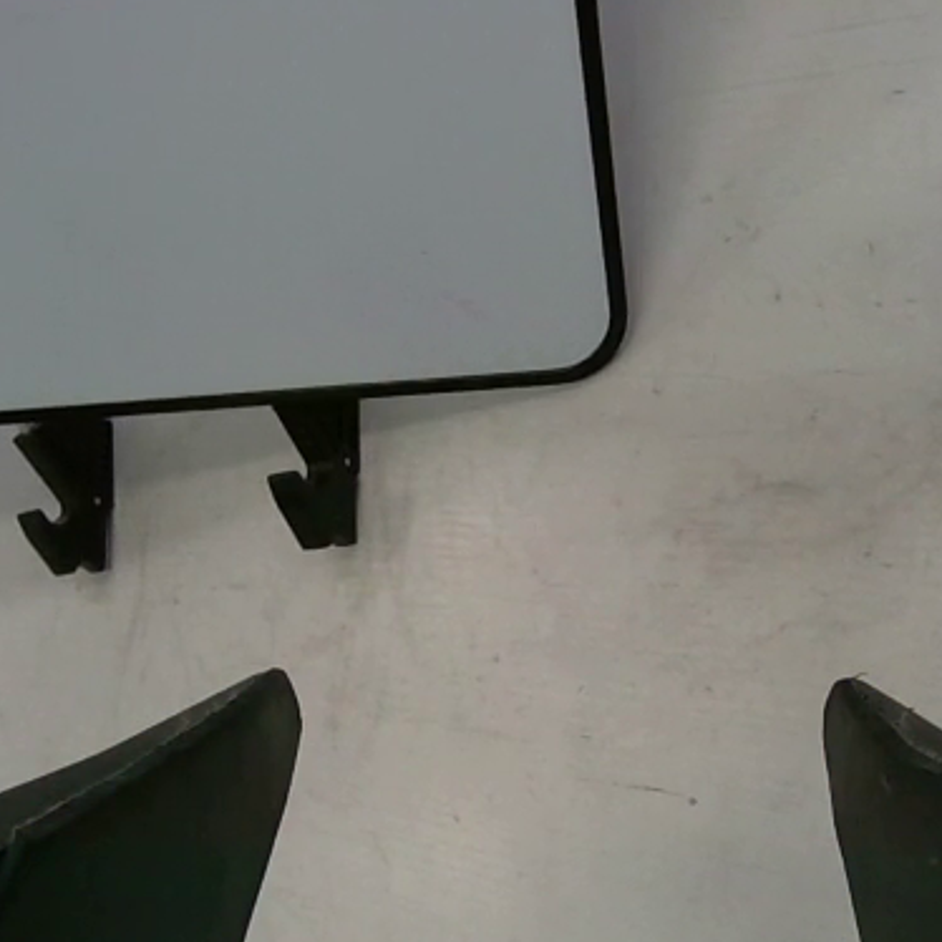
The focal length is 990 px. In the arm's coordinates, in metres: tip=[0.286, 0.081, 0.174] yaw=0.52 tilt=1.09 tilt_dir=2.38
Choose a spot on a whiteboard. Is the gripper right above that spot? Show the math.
Whiteboard: pixel (127, 190)
Going straight down, the gripper lands at: (839, 710)
Error right in the picture ≈ -0.206 m
Error up in the picture ≈ 0.169 m
Picture right, in the arm's axes = (cos(yaw), sin(yaw)) = (cos(0.52), sin(0.52)) = (0.868, 0.497)
Picture up, in the arm's axes = (-sin(yaw), cos(yaw)) = (-0.497, 0.868)
Move = error right × picture right + error up × picture up = -0.206 × (0.868, 0.497) + 0.169 × (-0.497, 0.868) = (-0.263, 0.044) m
Target = tip + move = (0.286, 0.081) + (-0.263, 0.044) = (0.023, 0.125) m
Distance to move = √((-0.263)² + 0.044²) = 0.267 m
Lined up (within 0.02 m)? 0.267 ≥ 0.02, so no
